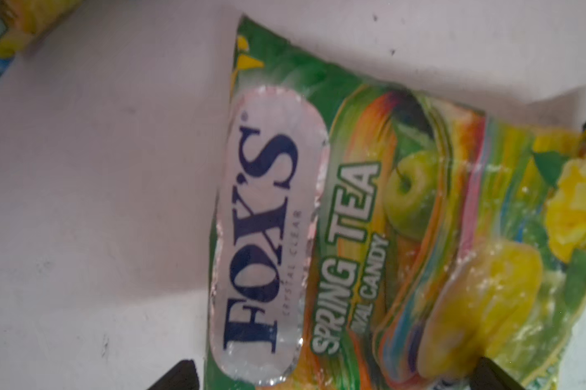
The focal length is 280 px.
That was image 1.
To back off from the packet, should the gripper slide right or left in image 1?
left

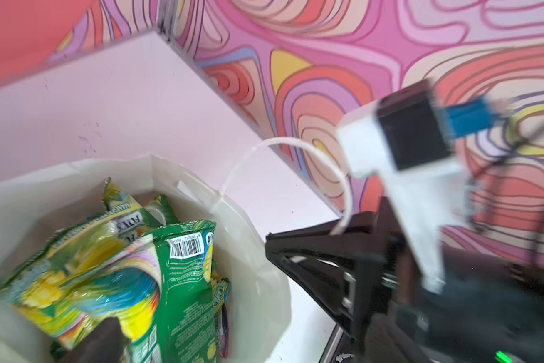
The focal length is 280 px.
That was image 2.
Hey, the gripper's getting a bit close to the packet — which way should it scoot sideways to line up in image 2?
left

